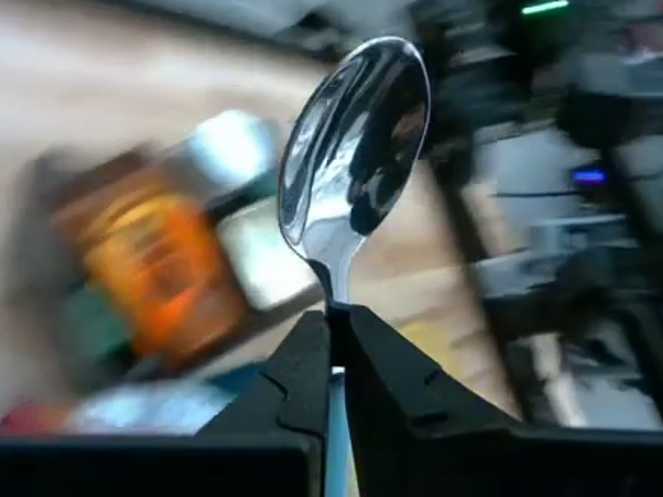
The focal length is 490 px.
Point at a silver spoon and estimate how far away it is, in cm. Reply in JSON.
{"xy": [355, 125], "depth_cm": 11.1}
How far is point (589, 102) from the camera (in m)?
0.38
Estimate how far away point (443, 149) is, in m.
0.37
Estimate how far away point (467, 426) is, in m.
0.06
